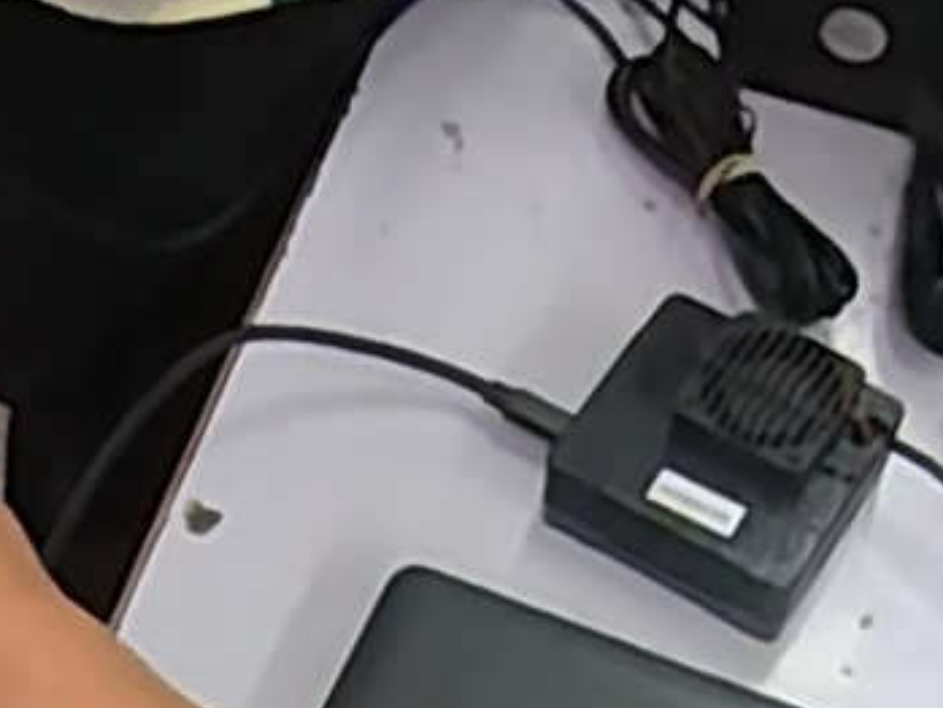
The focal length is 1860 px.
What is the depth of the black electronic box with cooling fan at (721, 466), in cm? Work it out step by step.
Endpoints: (597, 383), (850, 526)
Real size ≈ 8.2 cm
Size in the image = √((850 - 597)² + (526 - 383)²) = 291 px
Distance = focal length × real size / size in the image = 1860 × 8.2 / 291 = 52.4 cm
